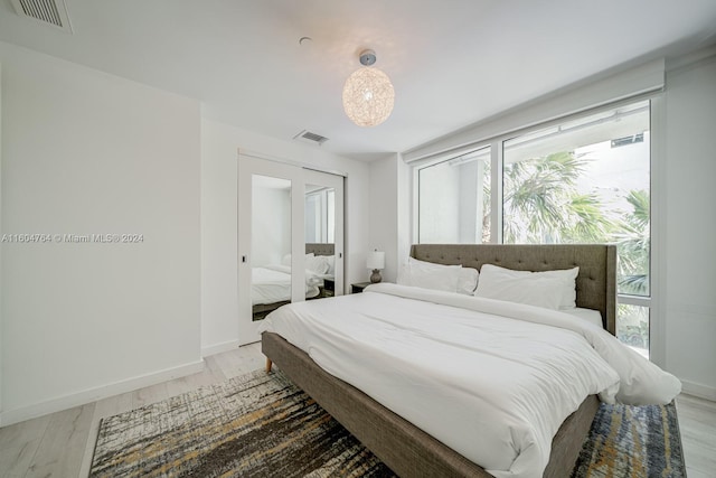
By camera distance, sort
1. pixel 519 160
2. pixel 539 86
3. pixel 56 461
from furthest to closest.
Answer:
1. pixel 519 160
2. pixel 539 86
3. pixel 56 461

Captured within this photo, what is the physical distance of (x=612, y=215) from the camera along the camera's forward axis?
232 centimetres

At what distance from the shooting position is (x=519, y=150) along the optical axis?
9.46 feet

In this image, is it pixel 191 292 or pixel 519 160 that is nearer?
pixel 191 292

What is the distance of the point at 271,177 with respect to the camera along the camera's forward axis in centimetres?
329

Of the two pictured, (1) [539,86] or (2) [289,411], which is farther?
(1) [539,86]

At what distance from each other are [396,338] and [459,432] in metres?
0.60

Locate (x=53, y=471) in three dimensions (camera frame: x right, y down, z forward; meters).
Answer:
(-1.55, 1.18, 1.32)

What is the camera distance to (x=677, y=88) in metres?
2.00

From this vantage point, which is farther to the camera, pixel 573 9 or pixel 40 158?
pixel 40 158

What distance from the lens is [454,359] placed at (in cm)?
118

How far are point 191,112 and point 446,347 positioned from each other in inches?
113

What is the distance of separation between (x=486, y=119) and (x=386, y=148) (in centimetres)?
130

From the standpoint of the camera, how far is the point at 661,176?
204 centimetres

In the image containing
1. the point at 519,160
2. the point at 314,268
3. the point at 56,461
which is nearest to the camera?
the point at 56,461

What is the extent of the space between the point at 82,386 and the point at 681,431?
4.00 m

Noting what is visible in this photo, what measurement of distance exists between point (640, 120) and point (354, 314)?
291 cm

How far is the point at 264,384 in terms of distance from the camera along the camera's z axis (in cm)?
212

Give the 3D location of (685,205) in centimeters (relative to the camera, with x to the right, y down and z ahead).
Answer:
(245, -25, 195)

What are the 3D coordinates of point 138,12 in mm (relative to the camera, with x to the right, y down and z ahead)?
(-1268, -1303, 1502)

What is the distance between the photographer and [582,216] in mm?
2480

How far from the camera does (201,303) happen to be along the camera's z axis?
2705 mm

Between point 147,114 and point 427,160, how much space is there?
3.17 metres
